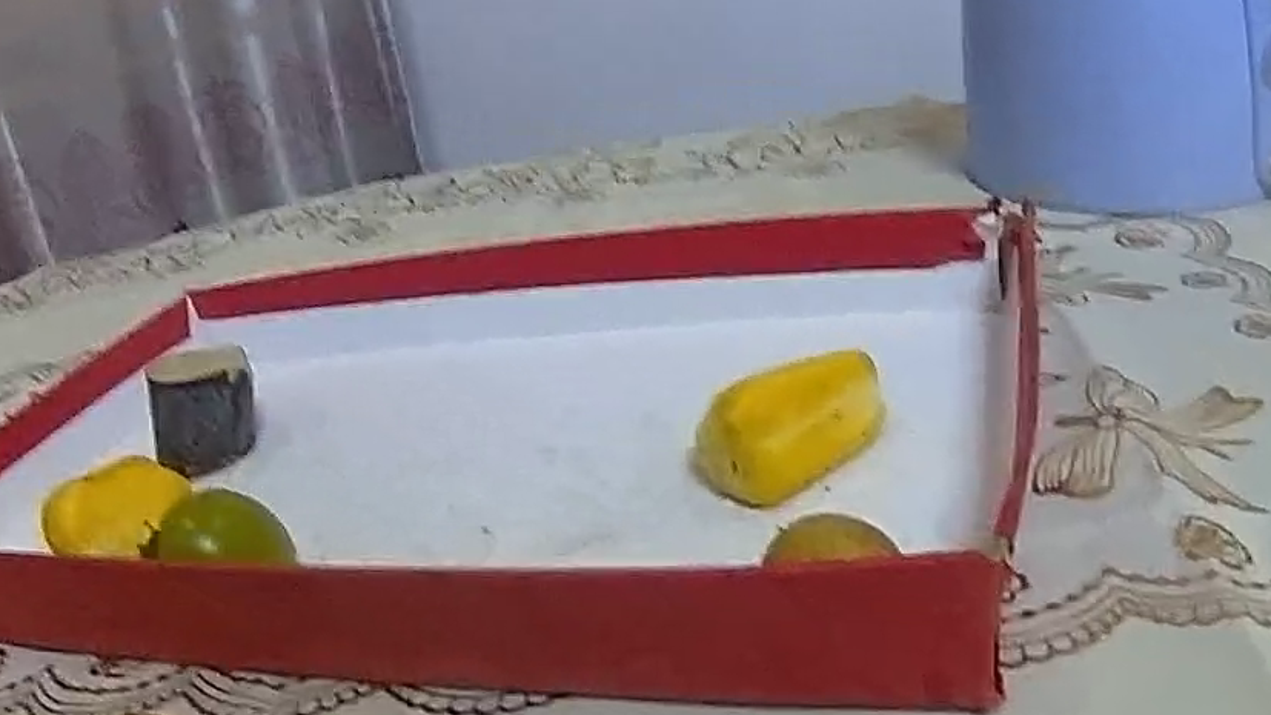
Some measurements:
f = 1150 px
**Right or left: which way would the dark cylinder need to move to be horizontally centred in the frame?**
right

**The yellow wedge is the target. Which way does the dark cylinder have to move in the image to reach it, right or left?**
right

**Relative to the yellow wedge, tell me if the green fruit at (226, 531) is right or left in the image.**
left

